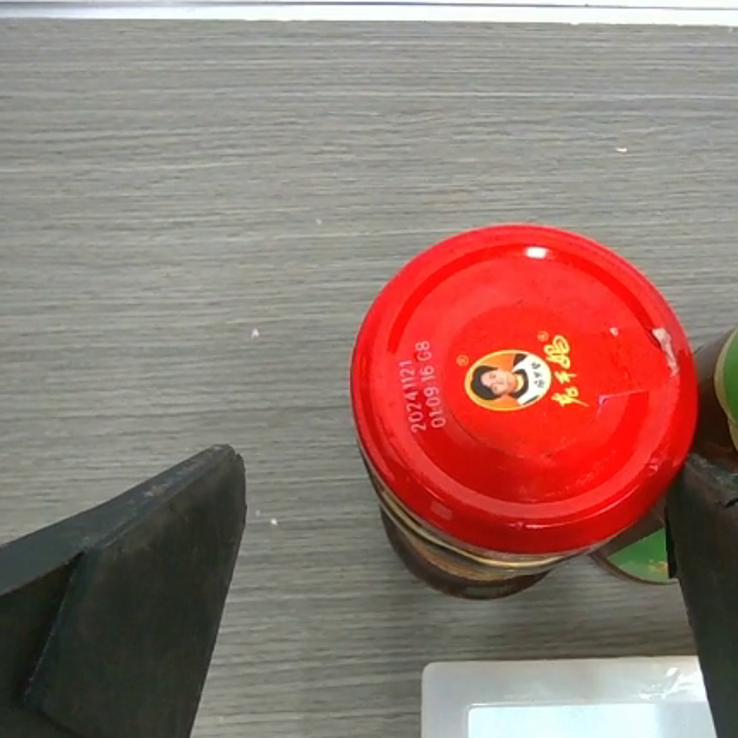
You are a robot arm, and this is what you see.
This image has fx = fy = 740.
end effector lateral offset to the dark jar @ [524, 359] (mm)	right by 13
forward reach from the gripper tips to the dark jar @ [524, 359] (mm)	9
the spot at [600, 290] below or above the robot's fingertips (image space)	above
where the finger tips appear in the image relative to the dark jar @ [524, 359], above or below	below
